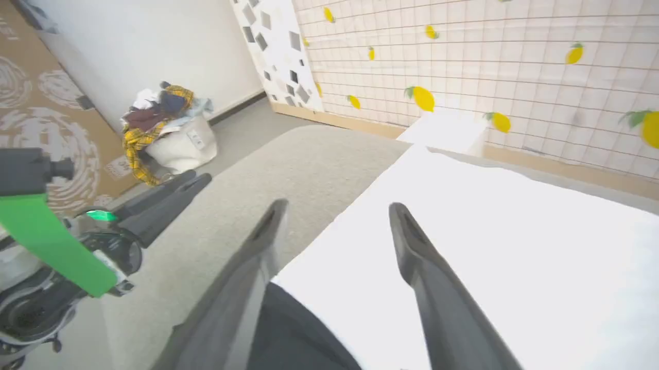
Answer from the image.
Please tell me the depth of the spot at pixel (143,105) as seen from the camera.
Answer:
124.7 centimeters
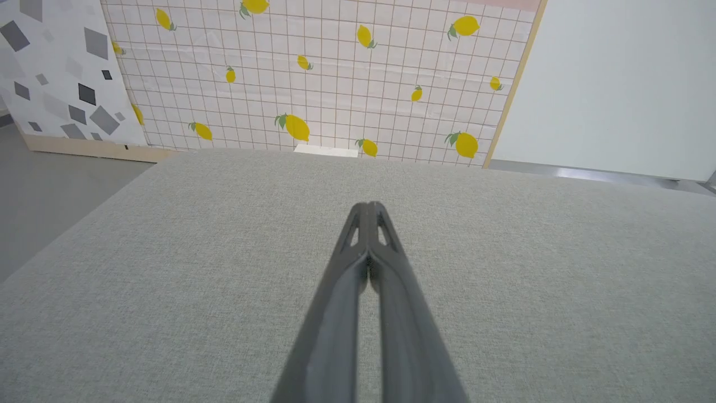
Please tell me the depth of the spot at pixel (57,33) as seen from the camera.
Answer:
80.8 centimeters
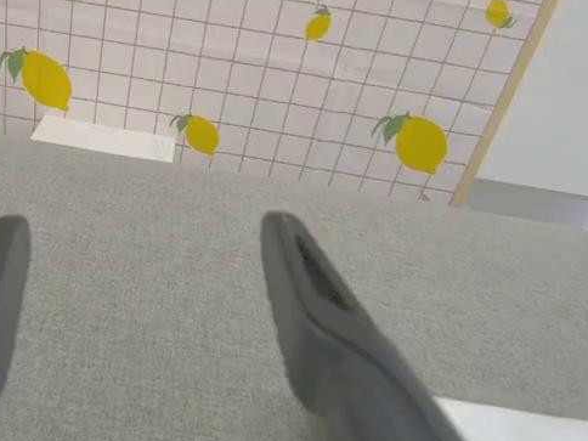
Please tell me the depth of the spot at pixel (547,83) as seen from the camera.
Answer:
118.0 centimeters
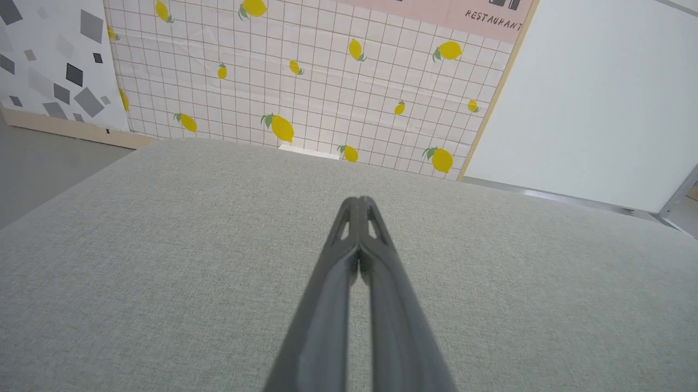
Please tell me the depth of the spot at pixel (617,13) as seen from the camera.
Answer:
86.8 centimeters
